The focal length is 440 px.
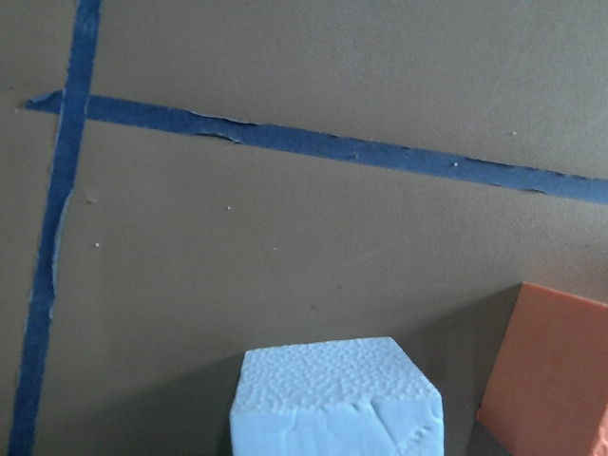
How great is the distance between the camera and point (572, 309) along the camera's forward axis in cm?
14.8

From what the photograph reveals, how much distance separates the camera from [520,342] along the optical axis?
6.75 inches

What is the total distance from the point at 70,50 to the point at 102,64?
0.013m

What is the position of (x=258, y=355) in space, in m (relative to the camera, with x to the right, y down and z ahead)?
(-0.018, 0.050, 0.170)

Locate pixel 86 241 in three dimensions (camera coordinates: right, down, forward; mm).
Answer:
(-87, 6, 174)

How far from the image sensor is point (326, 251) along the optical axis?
0.179 meters

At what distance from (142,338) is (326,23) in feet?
0.480

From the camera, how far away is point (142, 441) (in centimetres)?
17.7

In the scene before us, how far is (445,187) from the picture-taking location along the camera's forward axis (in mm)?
180

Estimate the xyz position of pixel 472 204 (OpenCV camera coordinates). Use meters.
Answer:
(0.069, -0.009, 0.181)

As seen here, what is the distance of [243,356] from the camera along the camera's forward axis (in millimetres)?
178

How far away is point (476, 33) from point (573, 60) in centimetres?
4.2

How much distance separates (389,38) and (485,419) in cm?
15.8

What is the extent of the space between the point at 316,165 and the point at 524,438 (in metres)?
0.123

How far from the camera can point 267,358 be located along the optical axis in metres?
0.167

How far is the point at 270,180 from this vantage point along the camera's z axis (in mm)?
177

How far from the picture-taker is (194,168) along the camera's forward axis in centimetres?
17.5

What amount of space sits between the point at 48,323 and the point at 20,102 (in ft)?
0.288
